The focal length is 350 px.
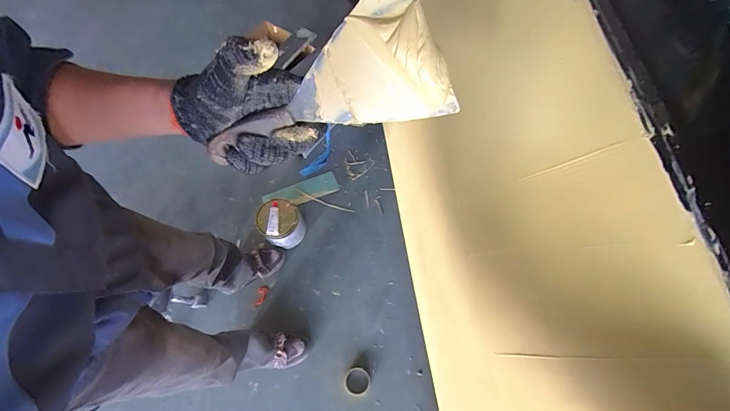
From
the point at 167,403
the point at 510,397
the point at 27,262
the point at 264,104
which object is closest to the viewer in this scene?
the point at 27,262

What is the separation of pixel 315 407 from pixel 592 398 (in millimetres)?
1109

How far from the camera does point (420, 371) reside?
1.197m

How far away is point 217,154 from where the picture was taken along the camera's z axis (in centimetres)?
32.3

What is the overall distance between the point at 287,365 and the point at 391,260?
514 mm

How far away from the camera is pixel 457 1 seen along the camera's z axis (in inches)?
29.71

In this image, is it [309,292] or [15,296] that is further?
[309,292]

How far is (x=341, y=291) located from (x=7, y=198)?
1.126 metres

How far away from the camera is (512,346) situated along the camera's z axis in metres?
0.339

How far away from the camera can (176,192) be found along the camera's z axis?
1496mm

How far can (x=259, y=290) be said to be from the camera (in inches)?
52.10

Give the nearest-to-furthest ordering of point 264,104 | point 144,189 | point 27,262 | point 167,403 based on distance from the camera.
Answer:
point 27,262 < point 264,104 < point 167,403 < point 144,189

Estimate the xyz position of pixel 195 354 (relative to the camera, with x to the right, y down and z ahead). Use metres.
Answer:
(-0.350, 0.308, 0.731)

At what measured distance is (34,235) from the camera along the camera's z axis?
0.249 meters

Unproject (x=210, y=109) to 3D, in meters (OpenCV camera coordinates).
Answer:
(-0.122, -0.076, 0.280)

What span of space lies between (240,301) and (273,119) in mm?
1159

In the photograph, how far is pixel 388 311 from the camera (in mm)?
1279

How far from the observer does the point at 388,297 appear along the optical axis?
1.299 metres

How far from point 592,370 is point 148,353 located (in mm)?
617

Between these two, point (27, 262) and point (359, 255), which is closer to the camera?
point (27, 262)

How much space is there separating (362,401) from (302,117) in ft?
3.756

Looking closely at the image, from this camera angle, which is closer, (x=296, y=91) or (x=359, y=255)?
(x=296, y=91)

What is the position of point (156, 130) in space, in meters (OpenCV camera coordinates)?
(-0.199, -0.072, 0.338)
